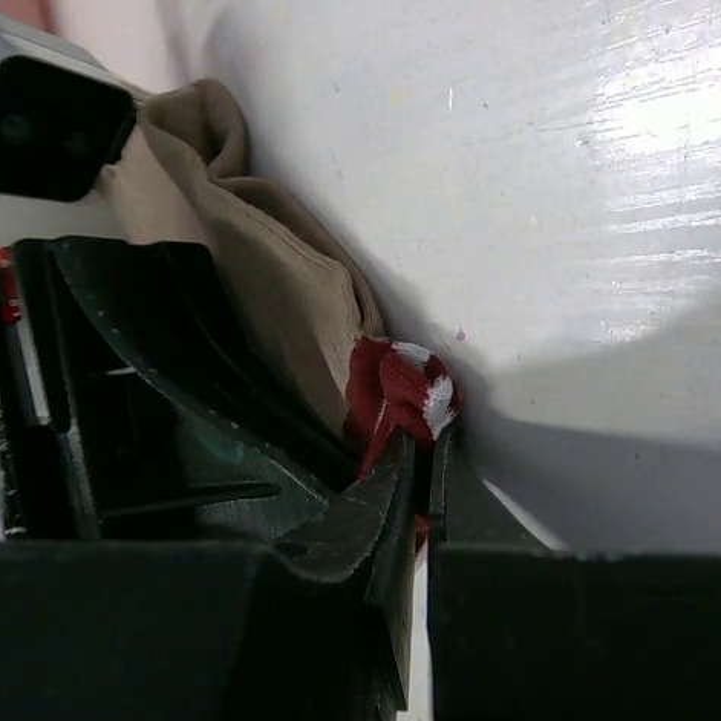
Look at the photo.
What is the distance that the fingertips are from the ribbed tan fabric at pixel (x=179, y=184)? (Unit: cm)
=> 11.7
